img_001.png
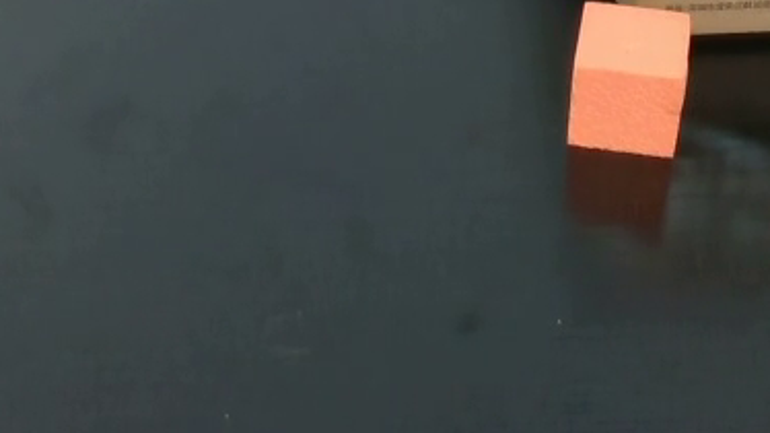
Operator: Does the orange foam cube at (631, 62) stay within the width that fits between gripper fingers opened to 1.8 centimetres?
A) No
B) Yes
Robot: A) No
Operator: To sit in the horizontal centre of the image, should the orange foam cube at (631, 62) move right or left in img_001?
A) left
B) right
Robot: A) left
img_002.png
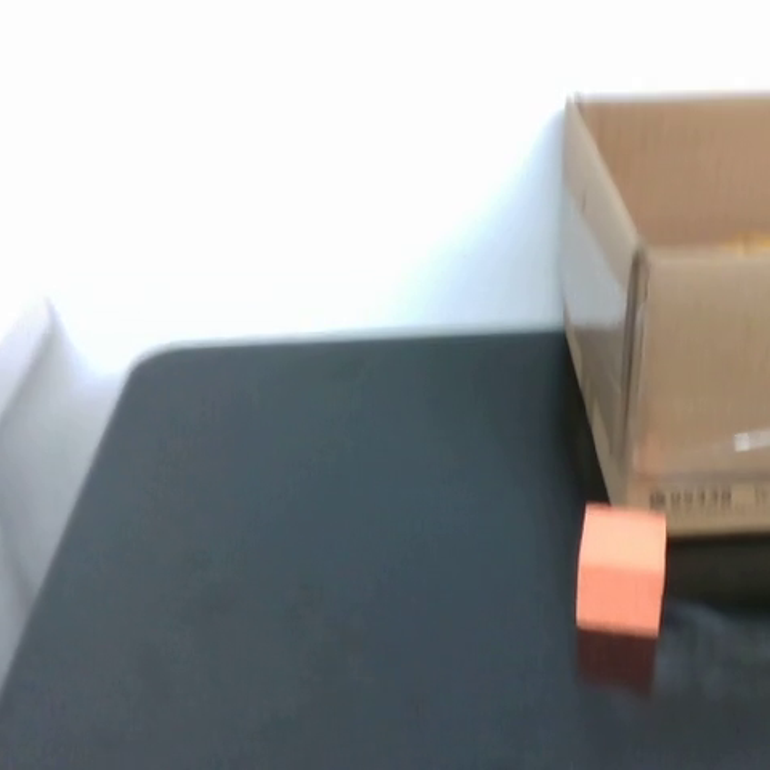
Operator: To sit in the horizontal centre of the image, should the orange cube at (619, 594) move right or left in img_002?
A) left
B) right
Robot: A) left
